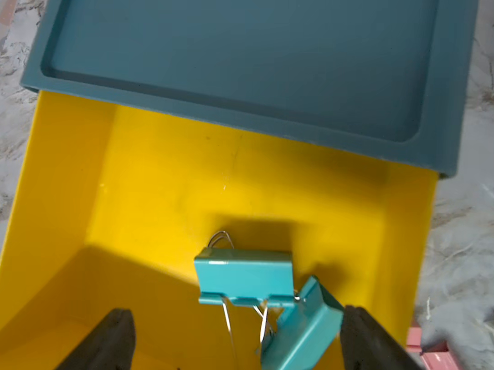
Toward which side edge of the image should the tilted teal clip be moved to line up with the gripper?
left
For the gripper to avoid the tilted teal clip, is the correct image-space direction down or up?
up
